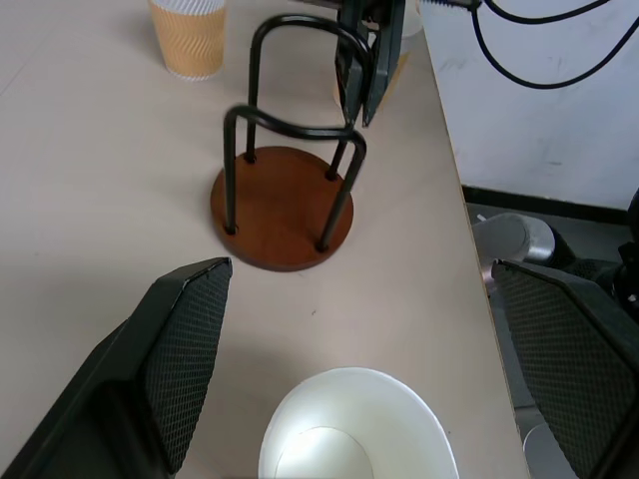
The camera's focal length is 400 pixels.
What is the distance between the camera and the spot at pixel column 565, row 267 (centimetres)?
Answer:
42.6 cm from the camera.
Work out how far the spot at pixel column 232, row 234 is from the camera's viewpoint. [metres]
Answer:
Looks like 0.275 m.
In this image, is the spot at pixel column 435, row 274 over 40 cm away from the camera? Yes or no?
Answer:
no
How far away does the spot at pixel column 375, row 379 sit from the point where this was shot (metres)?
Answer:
Somewhere near 0.160 m.
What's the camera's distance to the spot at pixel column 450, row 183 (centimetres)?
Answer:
Roughly 34.9 cm.
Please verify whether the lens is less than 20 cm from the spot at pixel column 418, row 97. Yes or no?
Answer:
no
